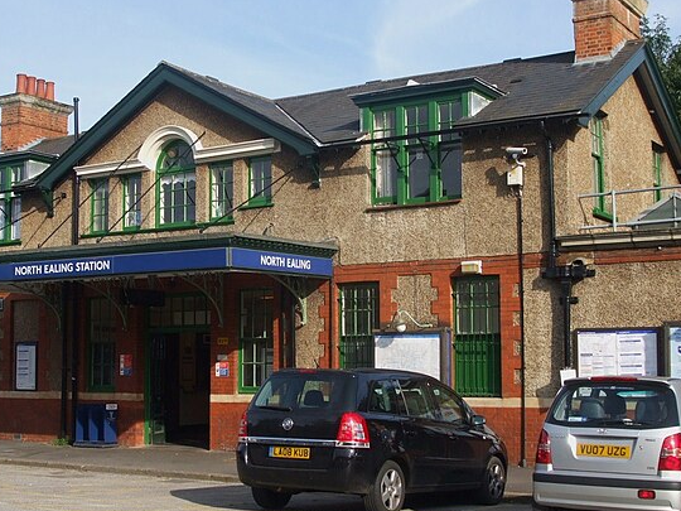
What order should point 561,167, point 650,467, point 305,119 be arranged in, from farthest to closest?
point 305,119 → point 561,167 → point 650,467

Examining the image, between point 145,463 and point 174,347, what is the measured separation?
4.81 meters

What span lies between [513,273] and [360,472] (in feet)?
24.8

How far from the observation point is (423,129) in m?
20.7

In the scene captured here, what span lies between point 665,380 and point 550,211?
7629 mm

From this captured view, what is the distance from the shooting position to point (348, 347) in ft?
69.8

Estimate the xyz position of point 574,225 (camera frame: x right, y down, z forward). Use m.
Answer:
(3.92, -0.51, 19.32)

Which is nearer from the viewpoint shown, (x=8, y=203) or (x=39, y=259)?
(x=39, y=259)

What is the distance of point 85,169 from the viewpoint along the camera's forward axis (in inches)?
968

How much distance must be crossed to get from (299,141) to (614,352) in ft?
22.9

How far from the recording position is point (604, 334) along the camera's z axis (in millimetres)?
18382

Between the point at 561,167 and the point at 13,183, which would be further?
the point at 13,183

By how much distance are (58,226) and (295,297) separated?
6.70 m

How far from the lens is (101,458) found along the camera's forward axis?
69.7 feet

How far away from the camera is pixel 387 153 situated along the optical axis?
21.0m

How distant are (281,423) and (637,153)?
12021 millimetres

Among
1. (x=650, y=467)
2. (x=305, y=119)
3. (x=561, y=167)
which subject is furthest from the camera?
(x=305, y=119)

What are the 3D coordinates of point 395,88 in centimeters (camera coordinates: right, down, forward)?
(100, -305, 2097)

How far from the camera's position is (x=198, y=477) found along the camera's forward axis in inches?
722

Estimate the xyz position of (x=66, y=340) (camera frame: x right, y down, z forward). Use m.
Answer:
(-5.92, 1.82, 24.52)

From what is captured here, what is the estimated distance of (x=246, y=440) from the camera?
13345 millimetres

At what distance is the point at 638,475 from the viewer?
11119 millimetres

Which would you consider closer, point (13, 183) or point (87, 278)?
point (87, 278)
